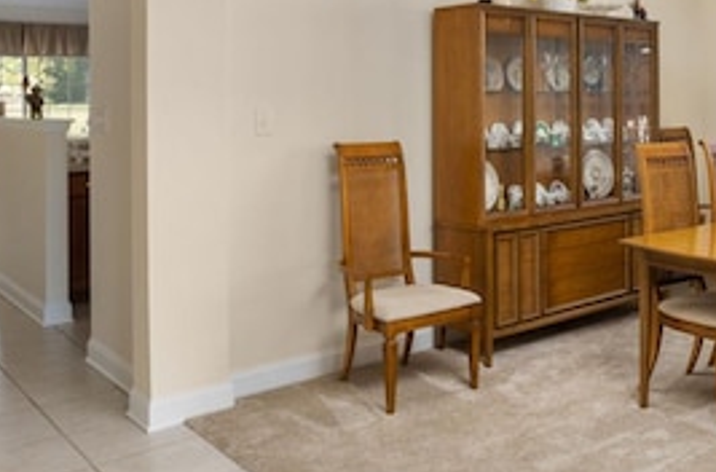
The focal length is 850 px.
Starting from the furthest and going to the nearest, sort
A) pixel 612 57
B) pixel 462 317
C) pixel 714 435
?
pixel 612 57 > pixel 462 317 > pixel 714 435

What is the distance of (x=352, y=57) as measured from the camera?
13.6ft

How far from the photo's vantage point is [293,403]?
3904mm

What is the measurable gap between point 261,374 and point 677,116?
327 cm

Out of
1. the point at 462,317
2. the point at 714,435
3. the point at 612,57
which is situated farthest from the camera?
the point at 612,57

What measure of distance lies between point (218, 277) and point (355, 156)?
79 centimetres

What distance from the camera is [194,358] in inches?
151

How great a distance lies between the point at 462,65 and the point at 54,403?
7.75 ft

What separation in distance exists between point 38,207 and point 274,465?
9.79 feet

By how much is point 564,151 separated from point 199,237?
2.01 meters

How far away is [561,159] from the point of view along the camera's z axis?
4601mm

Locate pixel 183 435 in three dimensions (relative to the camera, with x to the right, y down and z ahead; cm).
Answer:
(-64, 76, 366)

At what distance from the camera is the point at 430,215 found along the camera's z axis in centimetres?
454

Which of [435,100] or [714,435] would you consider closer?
[714,435]

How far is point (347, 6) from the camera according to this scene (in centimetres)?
411

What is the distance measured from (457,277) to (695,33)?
2725mm

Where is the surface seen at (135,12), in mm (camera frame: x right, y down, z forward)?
(-883, -925, 3639)

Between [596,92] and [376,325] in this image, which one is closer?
[376,325]

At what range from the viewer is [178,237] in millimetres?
3723

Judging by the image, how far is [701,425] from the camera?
3.31 m

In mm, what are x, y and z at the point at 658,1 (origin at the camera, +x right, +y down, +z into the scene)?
(2004, -1568, 5326)

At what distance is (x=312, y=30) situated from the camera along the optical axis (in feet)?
13.2
